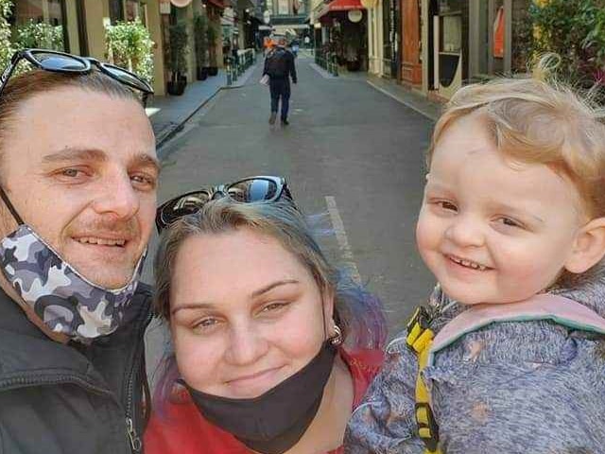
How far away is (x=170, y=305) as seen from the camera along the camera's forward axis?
1.86m

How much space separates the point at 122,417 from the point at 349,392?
0.69 meters

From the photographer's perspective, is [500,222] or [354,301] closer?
[500,222]

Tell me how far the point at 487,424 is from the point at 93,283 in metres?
0.87

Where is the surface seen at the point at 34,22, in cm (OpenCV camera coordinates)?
(-438, -334, 1216)

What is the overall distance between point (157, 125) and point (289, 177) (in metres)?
6.73

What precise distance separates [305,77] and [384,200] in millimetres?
30032

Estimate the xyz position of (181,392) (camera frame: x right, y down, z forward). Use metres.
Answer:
(-0.31, 0.43, 1.92)

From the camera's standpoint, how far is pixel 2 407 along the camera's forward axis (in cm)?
137

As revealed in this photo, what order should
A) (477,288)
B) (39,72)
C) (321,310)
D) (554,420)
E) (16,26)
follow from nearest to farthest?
(554,420) < (477,288) < (39,72) < (321,310) < (16,26)

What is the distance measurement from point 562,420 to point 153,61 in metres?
24.2

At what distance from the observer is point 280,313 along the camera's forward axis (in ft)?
6.02

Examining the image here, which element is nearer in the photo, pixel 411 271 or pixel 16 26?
pixel 411 271

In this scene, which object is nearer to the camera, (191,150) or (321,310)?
(321,310)

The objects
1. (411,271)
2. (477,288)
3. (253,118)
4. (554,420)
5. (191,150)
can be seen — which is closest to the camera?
(554,420)

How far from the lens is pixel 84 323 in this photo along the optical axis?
1.59m

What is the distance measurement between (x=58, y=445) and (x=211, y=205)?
75cm

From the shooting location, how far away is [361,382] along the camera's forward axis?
2.03 m

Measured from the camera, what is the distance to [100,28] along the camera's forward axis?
638 inches

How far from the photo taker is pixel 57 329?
1571 millimetres

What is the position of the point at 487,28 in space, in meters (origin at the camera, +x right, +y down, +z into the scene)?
(4.26, -4.57, 17.13)

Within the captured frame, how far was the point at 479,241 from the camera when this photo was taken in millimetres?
1365

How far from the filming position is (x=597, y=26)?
22.0 ft
